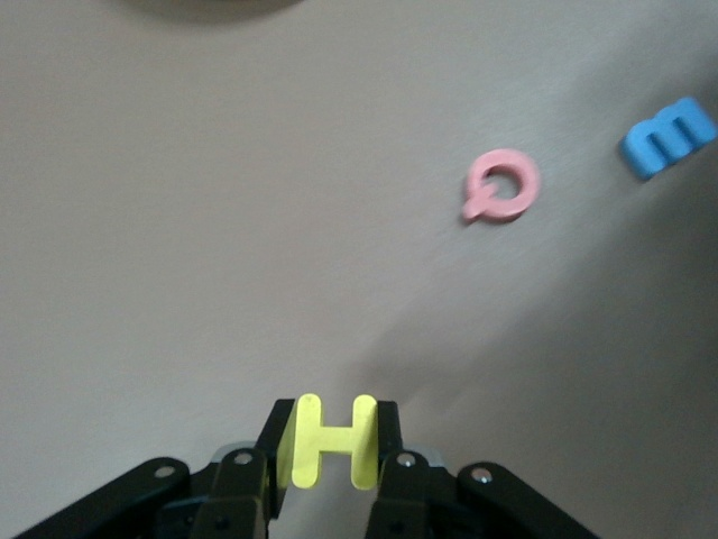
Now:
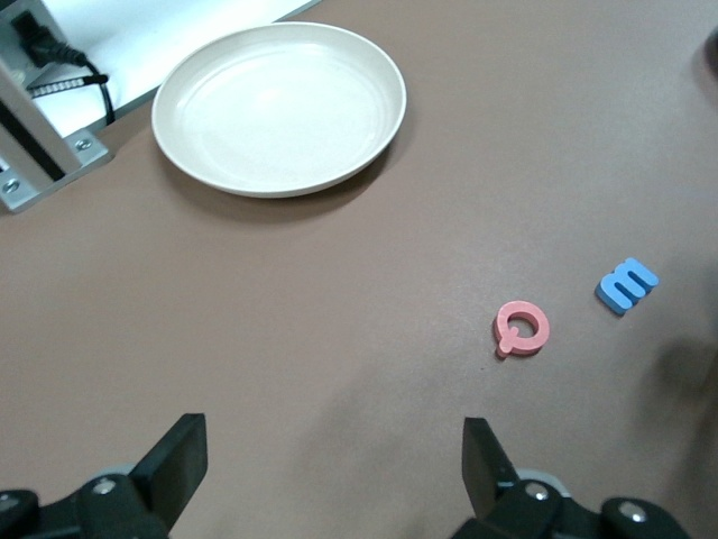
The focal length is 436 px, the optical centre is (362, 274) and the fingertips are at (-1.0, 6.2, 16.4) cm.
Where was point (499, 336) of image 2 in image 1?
[469, 195]
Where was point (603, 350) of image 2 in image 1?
[603, 225]
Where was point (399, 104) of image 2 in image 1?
out of view
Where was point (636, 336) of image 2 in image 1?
[656, 210]
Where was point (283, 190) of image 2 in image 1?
out of view
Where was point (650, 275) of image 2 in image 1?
[705, 125]
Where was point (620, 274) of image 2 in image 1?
[663, 121]
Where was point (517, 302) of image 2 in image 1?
[504, 151]
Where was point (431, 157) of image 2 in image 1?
out of view
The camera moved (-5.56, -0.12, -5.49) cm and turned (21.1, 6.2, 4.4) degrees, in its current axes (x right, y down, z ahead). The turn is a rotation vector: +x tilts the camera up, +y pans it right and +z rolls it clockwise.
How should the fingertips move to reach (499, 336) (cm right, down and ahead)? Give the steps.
Match in image 1: (469, 195)
Lens distortion: small
Corrected for the turn = (469, 195) rotated by (-21.1, -6.2, -4.4) degrees = (420, 351)
Parallax in x = 420 - 499 = -79 px
Pixels from centre = 420 - 362 = 58 px
Depth = (focal length × move right - pixels from centre × move ahead) / parallax = (436 × (-5.56) - 58 × (-5.49)) / (-79) = (-2424.16 - (-318.42)) / (-79) = -2105.74 / (-79) = 26.7 cm
Right of the camera = (x - centre x) × depth / focal length = (499 - 362) × 26.7 / 436 = 8.4 cm
Down from the camera = (y - centre y) × depth / focal length = (336 - 274) × 26.7 / 436 = 3.8 cm
From the fingertips = (right, down, depth) - fingertips = (8.4, 3.8, 26.7) - (-1.0, 6.2, 16.4) = (9.4, -2.4, 10.3) cm
Between the fingers? no
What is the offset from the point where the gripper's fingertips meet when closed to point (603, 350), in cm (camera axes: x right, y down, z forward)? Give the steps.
Match in image 1: (603, 225)
Lens distortion: small
Corrected for the turn = (603, 225) rotated by (-21.1, -6.2, -4.4) degrees = (550, 370)
Parallax in x = 550 - 603 = -53 px
Pixels from centre = 550 - 362 = 188 px
Depth = (focal length × move right - pixels from centre × move ahead) / parallax = (436 × (-5.56) - 188 × (-5.49)) / (-53) = (-2424.16 - (-1032.12)) / (-53) = -1392.04 / (-53) = 26.3 cm
Right of the camera = (x - centre x) × depth / focal length = (603 - 362) × 26.3 / 436 = 14.5 cm
Down from the camera = (y - centre y) × depth / focal length = (350 - 274) × 26.3 / 436 = 4.6 cm
From the fingertips = (right, down, depth) - fingertips = (14.5, 4.6, 26.3) - (-1.0, 6.2, 16.4) = (15.5, -1.6, 9.9) cm
Between the fingers? no
